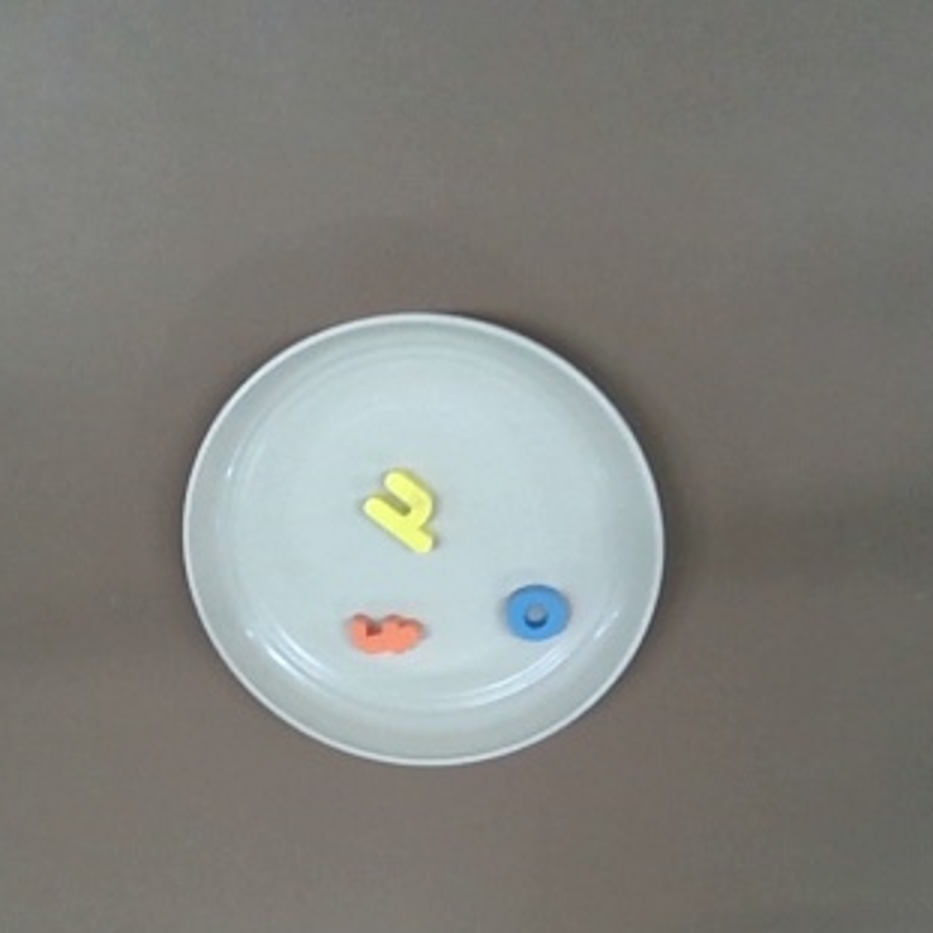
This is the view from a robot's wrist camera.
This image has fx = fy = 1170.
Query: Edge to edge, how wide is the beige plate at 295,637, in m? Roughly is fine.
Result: 0.20 metres
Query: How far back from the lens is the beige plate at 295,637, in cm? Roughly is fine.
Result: About 52 centimetres.
